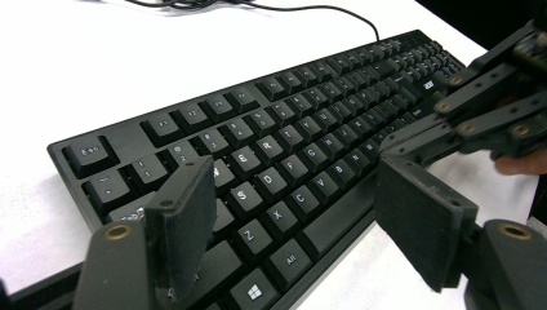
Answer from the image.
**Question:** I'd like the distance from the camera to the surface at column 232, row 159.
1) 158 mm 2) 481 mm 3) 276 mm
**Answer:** 1) 158 mm

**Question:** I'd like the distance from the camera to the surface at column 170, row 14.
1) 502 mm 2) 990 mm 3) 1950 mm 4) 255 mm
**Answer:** 4) 255 mm

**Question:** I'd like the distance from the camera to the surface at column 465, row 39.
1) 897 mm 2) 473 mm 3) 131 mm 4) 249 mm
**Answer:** 2) 473 mm

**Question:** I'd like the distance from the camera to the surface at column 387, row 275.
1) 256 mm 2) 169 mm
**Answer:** 2) 169 mm

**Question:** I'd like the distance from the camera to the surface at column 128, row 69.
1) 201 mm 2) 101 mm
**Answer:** 1) 201 mm

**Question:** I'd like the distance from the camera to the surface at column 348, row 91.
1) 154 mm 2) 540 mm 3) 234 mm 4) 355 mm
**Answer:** 3) 234 mm

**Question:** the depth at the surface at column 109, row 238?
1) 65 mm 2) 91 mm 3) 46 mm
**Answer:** 1) 65 mm

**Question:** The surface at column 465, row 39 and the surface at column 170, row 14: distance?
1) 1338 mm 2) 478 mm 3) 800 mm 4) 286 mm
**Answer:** 2) 478 mm

